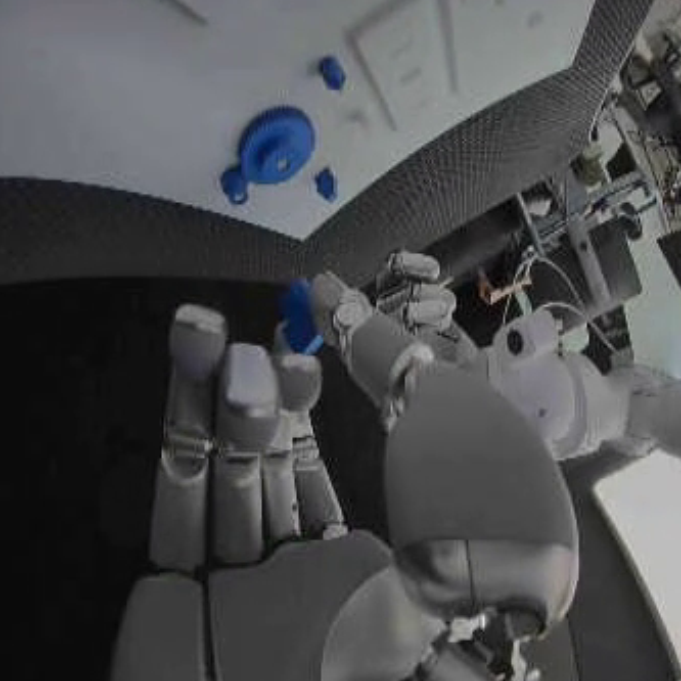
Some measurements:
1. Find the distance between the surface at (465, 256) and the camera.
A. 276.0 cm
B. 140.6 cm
B
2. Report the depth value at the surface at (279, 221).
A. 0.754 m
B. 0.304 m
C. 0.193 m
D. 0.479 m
B
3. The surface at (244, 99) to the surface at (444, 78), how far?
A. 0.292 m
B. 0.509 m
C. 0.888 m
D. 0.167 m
D
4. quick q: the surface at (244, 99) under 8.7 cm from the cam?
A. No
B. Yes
A
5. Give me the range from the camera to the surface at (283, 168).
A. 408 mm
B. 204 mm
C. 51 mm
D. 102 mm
B
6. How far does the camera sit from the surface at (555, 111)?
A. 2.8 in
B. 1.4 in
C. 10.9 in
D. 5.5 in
C
